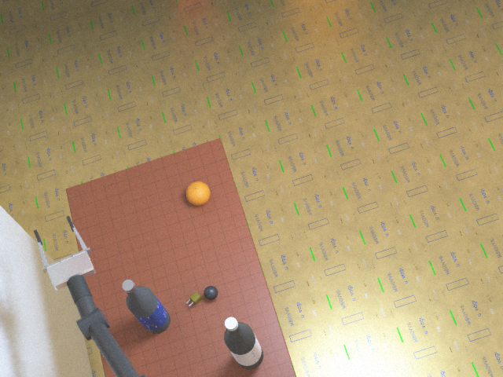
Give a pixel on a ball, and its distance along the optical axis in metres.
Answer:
(211, 292), 2.411 metres

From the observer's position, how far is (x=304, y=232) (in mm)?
3208

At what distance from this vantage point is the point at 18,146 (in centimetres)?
356.8

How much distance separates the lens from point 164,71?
3.623 metres

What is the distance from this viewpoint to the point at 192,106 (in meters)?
3.525

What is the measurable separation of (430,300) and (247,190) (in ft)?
2.632

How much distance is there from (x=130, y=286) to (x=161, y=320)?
0.764ft

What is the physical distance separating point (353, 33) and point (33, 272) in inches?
64.65

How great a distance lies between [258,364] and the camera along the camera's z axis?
232.5cm

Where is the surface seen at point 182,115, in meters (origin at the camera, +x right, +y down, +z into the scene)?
(-0.280, -0.299, 3.514)

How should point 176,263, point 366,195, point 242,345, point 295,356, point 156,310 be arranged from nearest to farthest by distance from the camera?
1. point 242,345
2. point 156,310
3. point 176,263
4. point 295,356
5. point 366,195

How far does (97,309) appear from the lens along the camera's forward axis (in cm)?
213.0

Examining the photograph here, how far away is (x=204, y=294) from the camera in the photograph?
242.0 centimetres

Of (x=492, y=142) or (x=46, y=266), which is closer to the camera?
(x=46, y=266)

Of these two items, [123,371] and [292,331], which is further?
[292,331]

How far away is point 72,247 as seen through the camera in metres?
3.325

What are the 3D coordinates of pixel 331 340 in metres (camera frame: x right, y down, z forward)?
(0.278, 0.530, 3.014)

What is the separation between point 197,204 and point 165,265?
0.201 metres
